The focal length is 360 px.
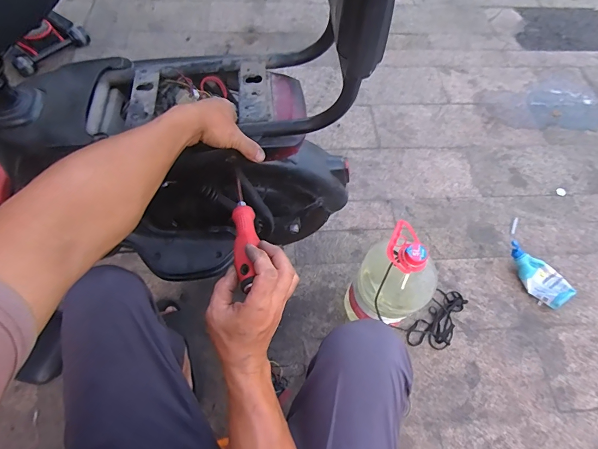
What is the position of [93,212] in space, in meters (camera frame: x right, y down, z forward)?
(-0.169, -0.010, 0.300)

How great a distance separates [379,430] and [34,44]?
4.972 ft

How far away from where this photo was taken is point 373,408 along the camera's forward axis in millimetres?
409

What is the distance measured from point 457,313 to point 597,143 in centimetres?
84.6

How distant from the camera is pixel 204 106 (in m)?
0.437

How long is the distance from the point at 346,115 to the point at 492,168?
20.16 inches

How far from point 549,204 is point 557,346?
435 mm

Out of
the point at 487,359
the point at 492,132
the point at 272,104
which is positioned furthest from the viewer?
the point at 492,132

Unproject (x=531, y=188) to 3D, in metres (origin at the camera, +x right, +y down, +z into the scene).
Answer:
(0.731, -0.114, 1.143)

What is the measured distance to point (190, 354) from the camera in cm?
81.5

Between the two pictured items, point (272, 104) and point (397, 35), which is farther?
point (397, 35)

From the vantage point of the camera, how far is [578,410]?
2.798 ft

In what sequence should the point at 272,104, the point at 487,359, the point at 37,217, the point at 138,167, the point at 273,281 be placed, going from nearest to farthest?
the point at 37,217, the point at 138,167, the point at 273,281, the point at 272,104, the point at 487,359

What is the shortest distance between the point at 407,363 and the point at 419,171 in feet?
2.713

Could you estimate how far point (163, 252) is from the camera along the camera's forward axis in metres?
0.692

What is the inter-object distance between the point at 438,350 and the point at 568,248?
20.11 inches

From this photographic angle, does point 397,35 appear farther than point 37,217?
Yes

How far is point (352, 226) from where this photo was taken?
41.56 inches

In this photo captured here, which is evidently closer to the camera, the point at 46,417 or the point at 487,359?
the point at 46,417

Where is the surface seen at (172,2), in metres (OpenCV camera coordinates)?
(-0.540, -0.944, 1.549)

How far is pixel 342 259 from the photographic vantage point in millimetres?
1007

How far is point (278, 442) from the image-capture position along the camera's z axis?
366 millimetres

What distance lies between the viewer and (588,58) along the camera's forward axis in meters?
1.423
